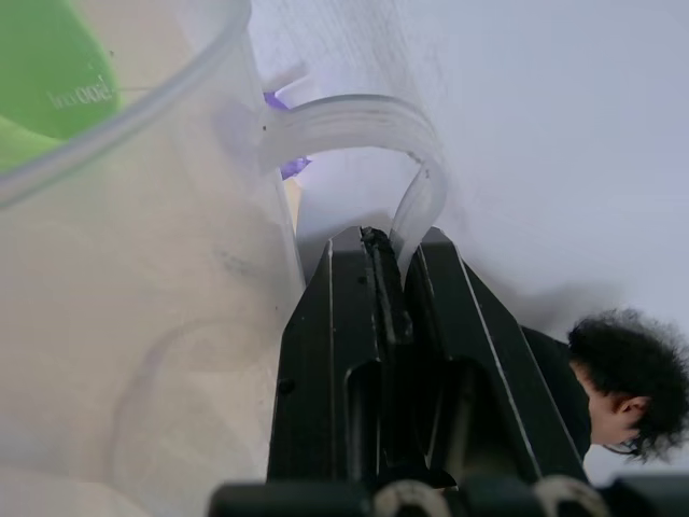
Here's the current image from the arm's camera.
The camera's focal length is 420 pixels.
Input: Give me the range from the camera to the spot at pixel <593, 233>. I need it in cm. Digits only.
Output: 82.1
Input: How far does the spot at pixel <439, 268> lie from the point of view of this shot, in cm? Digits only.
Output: 6.7
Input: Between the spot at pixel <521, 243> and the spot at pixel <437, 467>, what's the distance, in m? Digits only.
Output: 0.876
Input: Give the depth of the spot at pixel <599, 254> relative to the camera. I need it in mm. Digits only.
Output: 859
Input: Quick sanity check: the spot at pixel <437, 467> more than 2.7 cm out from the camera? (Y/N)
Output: Y
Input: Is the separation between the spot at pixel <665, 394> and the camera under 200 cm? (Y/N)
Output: Y
